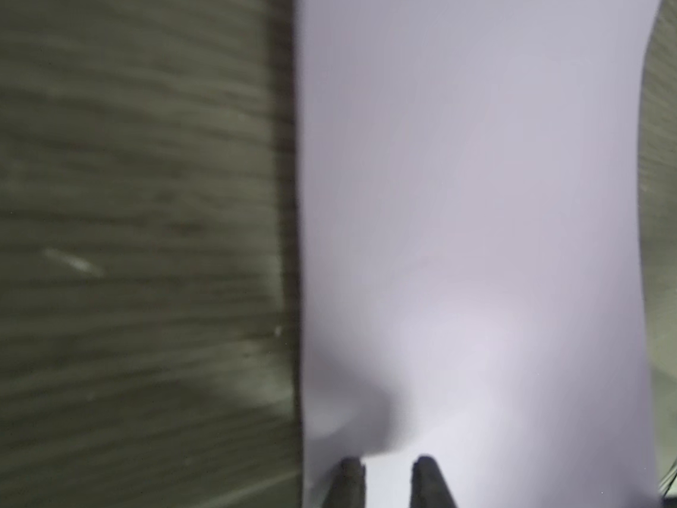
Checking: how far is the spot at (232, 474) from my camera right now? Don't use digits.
Eight centimetres

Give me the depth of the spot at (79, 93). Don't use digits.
Four centimetres

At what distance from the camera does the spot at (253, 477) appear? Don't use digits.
Eight centimetres

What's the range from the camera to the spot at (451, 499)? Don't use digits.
Eight centimetres

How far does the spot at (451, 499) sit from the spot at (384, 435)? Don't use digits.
Two centimetres

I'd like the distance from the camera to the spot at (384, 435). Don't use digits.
Nine centimetres

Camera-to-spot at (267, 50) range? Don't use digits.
Five centimetres

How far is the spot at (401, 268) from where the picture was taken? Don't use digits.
Eight centimetres

